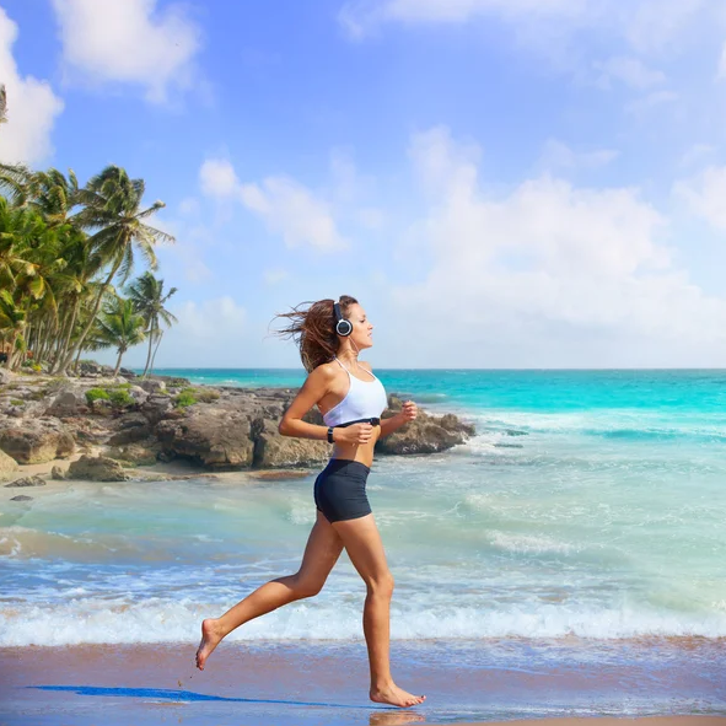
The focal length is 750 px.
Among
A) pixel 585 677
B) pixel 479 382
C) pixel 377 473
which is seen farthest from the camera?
pixel 479 382

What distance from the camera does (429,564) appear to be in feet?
23.6

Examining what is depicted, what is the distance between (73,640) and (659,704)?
342 cm

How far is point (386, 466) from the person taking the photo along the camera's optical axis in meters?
15.1

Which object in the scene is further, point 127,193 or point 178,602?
point 127,193

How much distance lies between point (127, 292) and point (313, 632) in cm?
5464

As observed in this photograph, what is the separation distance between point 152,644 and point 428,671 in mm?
1743

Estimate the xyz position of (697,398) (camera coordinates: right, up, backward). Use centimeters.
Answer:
(1984, -212, -4461)

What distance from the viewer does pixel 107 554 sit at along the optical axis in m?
7.42

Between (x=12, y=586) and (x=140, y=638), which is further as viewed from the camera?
(x=12, y=586)

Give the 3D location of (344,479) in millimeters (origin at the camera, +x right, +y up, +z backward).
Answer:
(-79, -500, -3216)

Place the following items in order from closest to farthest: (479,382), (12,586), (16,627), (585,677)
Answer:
(585,677), (16,627), (12,586), (479,382)

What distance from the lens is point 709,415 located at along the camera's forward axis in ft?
104

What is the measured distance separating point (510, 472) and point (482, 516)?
5.23m

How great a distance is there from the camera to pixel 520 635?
498 centimetres

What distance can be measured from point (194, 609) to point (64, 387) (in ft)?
67.5

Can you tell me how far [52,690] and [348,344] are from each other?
2.26m

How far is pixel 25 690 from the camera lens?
370 cm

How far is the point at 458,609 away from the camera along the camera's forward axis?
5444 mm

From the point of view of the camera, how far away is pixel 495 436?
73.5 feet

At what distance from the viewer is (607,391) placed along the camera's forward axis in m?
56.6

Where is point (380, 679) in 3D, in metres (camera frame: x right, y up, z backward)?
(0.07, -1.36, -3.21)
